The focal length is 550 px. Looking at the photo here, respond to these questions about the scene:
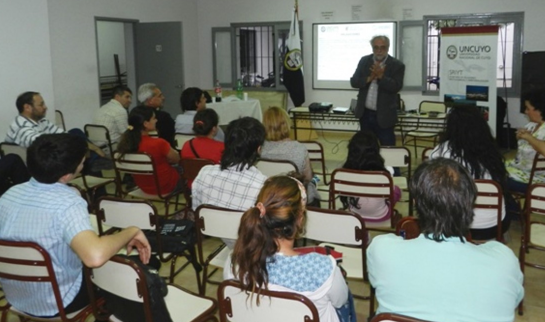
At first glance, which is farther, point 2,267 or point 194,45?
point 194,45

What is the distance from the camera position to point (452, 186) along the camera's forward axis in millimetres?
1779

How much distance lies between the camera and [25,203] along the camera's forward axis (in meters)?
2.28

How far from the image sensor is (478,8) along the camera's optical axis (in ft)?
26.9

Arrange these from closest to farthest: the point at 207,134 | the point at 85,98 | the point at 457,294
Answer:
1. the point at 457,294
2. the point at 207,134
3. the point at 85,98

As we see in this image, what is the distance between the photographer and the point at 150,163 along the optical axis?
160 inches

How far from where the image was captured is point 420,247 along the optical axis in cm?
169

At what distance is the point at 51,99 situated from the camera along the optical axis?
6441 millimetres

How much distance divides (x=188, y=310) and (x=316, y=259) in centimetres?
78

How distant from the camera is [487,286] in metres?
1.60

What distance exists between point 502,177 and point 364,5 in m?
6.18

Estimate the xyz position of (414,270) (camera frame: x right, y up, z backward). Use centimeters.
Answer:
(43, -33, -166)

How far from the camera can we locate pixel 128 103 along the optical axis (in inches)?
251

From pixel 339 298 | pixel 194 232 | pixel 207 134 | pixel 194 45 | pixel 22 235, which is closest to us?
pixel 339 298

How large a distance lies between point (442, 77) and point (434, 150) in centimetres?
313

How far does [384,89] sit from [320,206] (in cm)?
203

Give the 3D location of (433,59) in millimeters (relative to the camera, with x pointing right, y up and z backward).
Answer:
(2522, 1591, -8629)

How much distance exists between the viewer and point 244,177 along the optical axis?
3022 millimetres

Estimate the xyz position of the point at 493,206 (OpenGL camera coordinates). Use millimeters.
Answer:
(1232, -256, -3059)

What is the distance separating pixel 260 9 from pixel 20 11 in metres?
4.59

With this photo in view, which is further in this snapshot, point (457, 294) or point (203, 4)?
point (203, 4)

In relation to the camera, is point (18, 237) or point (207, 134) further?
point (207, 134)

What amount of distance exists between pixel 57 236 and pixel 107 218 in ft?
2.51
